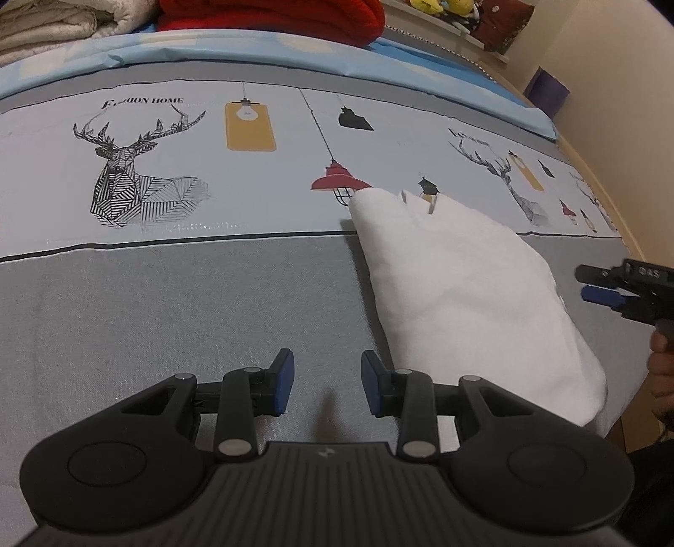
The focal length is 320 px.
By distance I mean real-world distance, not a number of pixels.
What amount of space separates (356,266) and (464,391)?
0.207 m

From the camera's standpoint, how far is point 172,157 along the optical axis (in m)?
0.289

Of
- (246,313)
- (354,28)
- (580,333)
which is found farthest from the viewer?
(354,28)

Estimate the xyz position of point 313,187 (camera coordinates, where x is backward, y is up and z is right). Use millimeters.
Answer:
(-326, 101, -18)

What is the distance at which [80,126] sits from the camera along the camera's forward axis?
27.1 cm

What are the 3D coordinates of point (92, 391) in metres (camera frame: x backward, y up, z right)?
(-0.163, -0.077, -0.165)

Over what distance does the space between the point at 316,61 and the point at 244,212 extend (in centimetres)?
43.6

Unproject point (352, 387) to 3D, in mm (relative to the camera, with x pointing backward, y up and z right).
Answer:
(-227, -80, 17)

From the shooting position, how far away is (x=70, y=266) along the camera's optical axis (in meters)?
0.197

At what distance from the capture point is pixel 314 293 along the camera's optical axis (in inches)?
10.25

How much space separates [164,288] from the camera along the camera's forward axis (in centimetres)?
22.0

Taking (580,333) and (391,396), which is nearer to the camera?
(391,396)

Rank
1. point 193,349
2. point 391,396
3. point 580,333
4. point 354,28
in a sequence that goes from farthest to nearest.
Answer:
point 354,28 > point 580,333 > point 193,349 > point 391,396

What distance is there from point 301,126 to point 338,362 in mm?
312

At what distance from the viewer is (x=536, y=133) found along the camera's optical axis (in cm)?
84.4

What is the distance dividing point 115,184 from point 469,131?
0.655m

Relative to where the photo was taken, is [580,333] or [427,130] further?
[427,130]

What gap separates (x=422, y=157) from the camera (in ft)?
1.440

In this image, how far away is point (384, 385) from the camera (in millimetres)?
102

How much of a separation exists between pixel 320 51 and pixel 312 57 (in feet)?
0.157

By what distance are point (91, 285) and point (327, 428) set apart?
21.3 cm

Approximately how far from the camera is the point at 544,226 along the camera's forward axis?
478 mm

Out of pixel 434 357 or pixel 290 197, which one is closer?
pixel 434 357
